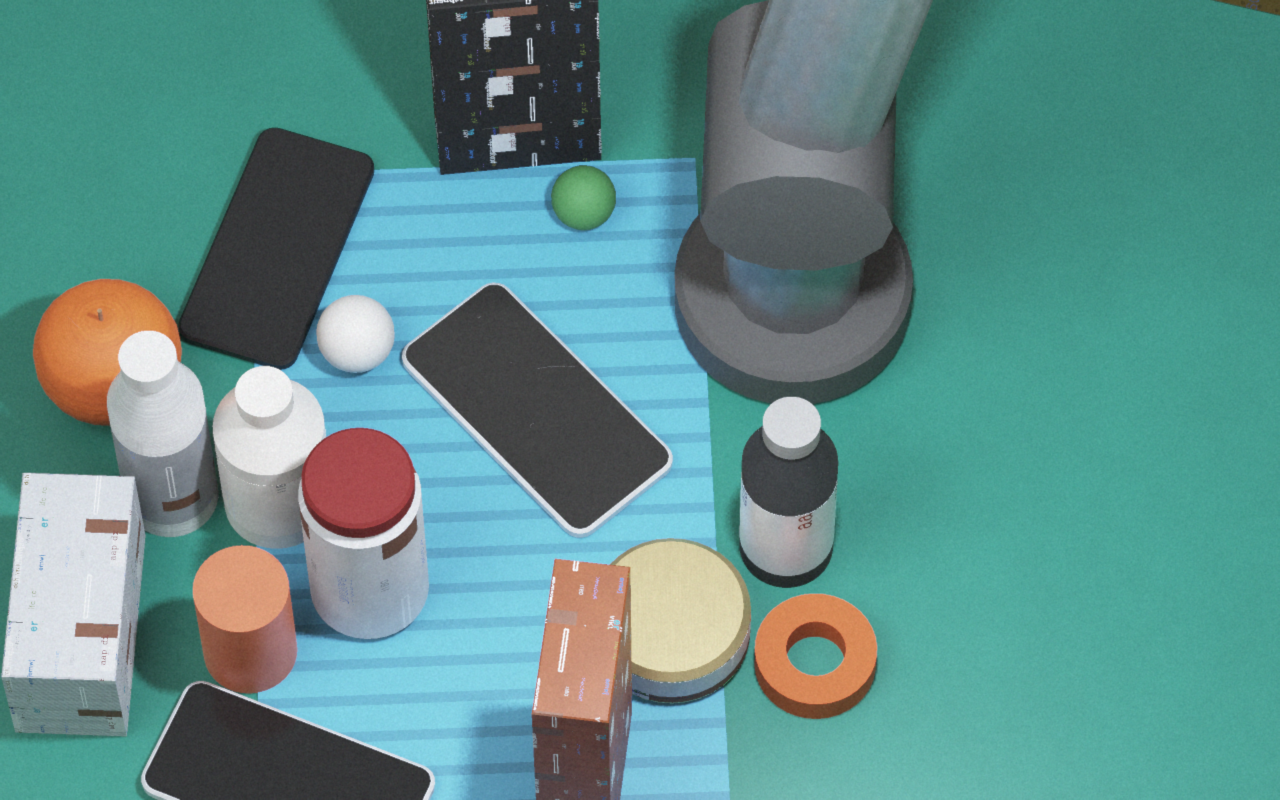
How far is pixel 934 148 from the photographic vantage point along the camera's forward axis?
10.171 feet

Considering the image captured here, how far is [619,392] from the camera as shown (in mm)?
3027

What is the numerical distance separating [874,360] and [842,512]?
8.6cm

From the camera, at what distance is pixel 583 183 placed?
304.7 centimetres

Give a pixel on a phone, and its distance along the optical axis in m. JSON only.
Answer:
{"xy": [276, 248], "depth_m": 3.061}

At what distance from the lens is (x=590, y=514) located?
117.45 inches

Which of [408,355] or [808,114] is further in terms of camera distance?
[408,355]

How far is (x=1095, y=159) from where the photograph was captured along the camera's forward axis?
3.097 metres

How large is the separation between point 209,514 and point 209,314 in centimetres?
12.1

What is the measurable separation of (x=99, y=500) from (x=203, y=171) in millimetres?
257

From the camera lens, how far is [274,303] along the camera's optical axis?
3045 millimetres

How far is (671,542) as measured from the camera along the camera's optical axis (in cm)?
294.5

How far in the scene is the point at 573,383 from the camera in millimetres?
3021

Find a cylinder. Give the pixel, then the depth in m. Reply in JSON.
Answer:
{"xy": [245, 619], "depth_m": 2.879}

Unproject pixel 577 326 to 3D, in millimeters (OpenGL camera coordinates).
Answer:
(-35, 41, -3047)

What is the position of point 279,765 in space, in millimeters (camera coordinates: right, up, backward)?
(-191, -193, -2915)

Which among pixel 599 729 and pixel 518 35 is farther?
pixel 518 35

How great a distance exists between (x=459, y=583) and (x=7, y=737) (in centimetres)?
25.6
